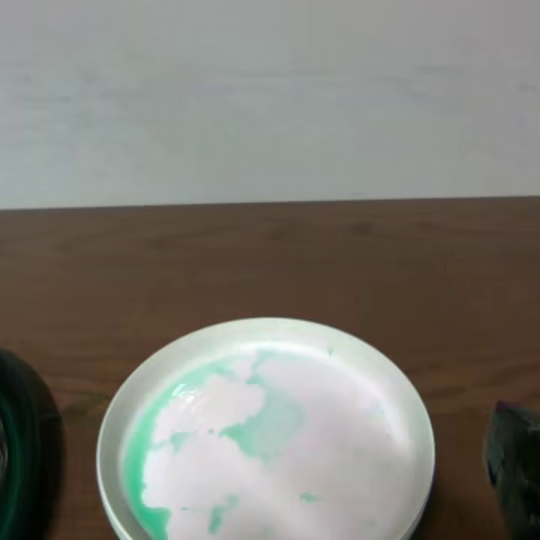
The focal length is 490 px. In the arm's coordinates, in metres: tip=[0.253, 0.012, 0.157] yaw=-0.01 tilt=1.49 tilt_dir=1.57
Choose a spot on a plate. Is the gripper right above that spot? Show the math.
Plate: at (276, 435)
Going straight down, the gripper lands: below the image
Offset right in the image ≈ 0.012 m
Offset up in the image ≈ 0.140 m
Image right, in the arm's axes = (cos(yaw), sin(yaw)) = (cos(-0.01), sin(-0.01)) = (1.000, -0.010)
Image up, in the arm's axes = (-sin(yaw), cos(yaw)) = (0.010, 1.000)
Move = offset right · image right + offset up · image up = 0.012 · (1.000, -0.010) + 0.140 · (0.010, 1.000) = (0.013, 0.140) m
Target = tip + move = (0.253, 0.012) + (0.013, 0.140) = (0.266, 0.152) m
Distance to move = √(0.013² + 0.140²) = 0.141 m
Lined up (within 0.02 m)? 0.141 ≥ 0.02, so no
